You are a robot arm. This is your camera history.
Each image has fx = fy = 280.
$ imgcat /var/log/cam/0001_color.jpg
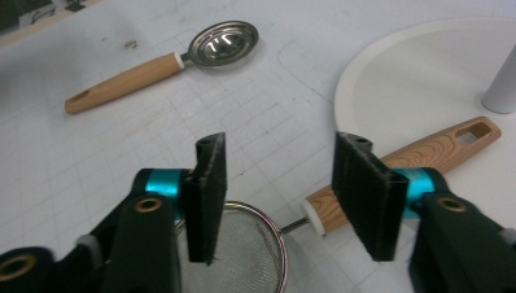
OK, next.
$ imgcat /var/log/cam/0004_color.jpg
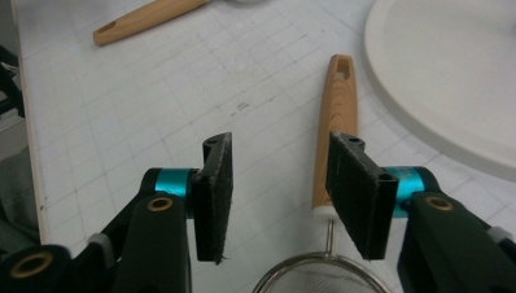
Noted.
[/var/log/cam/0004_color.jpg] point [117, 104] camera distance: 23.5 cm
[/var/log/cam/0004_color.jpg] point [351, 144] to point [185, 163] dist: 13.1 cm
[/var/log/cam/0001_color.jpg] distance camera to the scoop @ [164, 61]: 27.0 cm
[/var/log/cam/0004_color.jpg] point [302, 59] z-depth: 22.2 cm
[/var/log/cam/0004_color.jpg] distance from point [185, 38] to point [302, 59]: 11.5 cm
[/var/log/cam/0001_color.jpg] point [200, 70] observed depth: 28.3 cm
